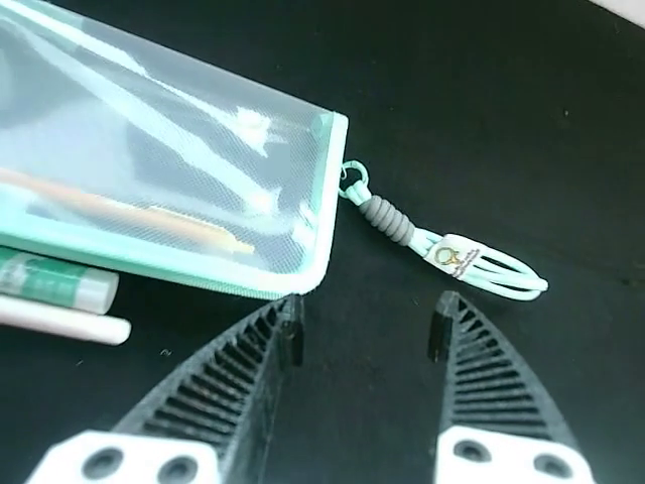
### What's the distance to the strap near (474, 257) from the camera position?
About 28.2 cm.

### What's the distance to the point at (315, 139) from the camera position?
About 28.8 cm.

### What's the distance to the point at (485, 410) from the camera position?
About 8.8 cm.

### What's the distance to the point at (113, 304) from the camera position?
About 23.3 cm.

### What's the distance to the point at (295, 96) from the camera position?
About 31.4 cm.

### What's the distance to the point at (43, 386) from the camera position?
About 21.2 cm.

